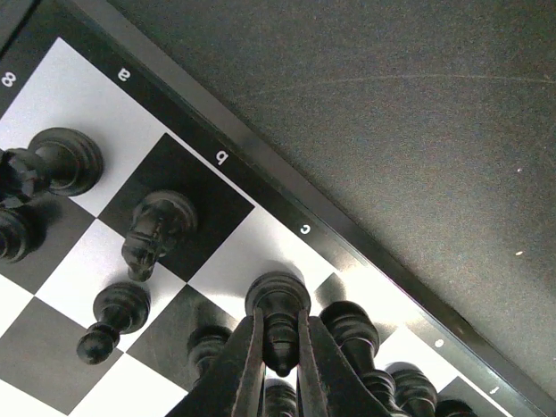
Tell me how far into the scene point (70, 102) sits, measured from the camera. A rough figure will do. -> Approx. 9cm.
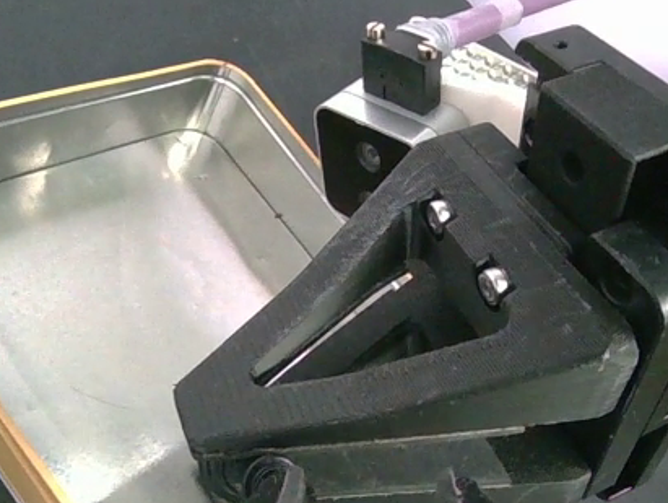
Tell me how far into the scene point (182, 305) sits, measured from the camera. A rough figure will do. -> Approx. 31cm.
